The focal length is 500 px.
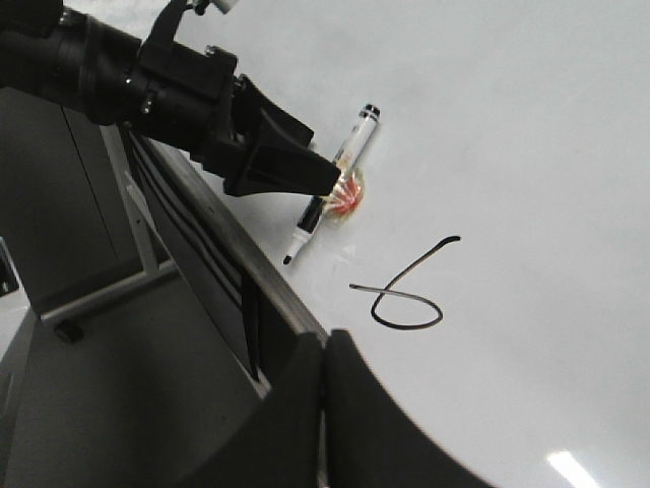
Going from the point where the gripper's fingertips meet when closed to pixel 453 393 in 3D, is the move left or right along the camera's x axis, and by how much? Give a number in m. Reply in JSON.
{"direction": "right", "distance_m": 0.080}

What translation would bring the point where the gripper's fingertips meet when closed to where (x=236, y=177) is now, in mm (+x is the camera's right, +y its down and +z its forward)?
(-58, -67, 191)

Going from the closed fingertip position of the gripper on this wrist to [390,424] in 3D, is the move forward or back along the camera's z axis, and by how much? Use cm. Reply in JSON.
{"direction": "back", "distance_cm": 4.4}

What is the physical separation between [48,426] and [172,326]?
39.2 cm

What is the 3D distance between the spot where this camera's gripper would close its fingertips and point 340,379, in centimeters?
3.0

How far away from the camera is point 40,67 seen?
0.909 feet

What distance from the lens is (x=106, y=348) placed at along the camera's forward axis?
136.7cm

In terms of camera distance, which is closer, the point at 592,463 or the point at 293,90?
the point at 592,463

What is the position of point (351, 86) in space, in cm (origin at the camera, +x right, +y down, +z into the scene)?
(1.9, -12.5, 42.6)

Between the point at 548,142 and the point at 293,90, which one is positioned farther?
the point at 293,90

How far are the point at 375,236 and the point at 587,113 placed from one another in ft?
0.535

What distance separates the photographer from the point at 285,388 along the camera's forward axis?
0.279 feet

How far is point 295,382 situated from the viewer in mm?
87

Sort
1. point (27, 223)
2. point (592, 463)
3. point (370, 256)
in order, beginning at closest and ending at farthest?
point (592, 463)
point (370, 256)
point (27, 223)

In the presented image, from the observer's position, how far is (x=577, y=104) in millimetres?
325

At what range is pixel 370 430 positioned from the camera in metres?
0.072

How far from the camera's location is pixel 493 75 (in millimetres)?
360

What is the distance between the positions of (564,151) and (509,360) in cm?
13.7

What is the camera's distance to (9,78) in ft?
0.930

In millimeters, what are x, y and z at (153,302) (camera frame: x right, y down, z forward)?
(-491, 193, 1398)

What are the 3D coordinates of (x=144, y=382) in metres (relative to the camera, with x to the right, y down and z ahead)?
(-0.477, 0.386, 1.296)

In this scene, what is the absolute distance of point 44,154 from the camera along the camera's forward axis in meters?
1.035

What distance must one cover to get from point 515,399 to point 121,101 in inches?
11.50

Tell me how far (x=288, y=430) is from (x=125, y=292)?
4.720 feet

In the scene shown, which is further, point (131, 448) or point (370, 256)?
point (131, 448)

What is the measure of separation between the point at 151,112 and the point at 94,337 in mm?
1277

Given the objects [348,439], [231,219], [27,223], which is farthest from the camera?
[27,223]
